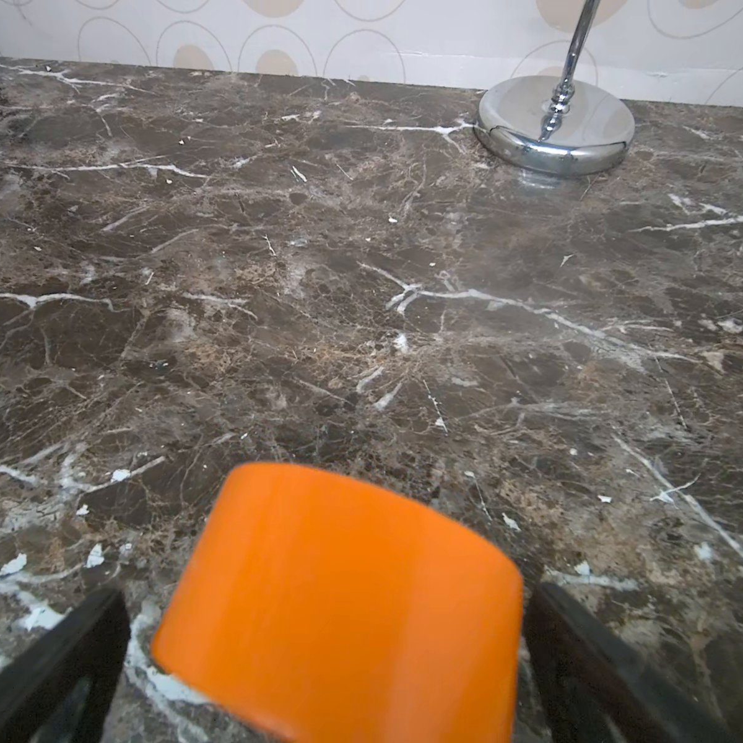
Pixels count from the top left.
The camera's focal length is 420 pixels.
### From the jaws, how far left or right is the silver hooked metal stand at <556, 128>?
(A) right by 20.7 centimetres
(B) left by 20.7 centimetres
A

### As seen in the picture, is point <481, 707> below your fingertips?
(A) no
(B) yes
B

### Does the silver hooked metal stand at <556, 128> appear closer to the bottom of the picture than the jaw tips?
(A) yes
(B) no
B

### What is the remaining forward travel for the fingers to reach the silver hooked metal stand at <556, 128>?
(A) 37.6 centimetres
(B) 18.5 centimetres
A

